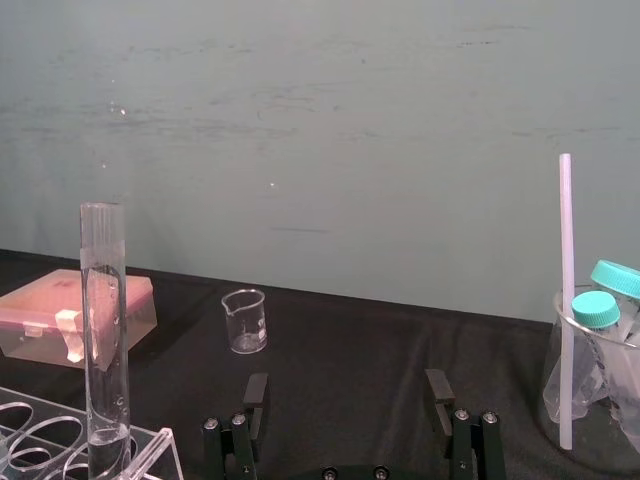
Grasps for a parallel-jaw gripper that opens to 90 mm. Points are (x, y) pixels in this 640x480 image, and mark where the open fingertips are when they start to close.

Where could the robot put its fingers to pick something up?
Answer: [[214, 330], [278, 320]]

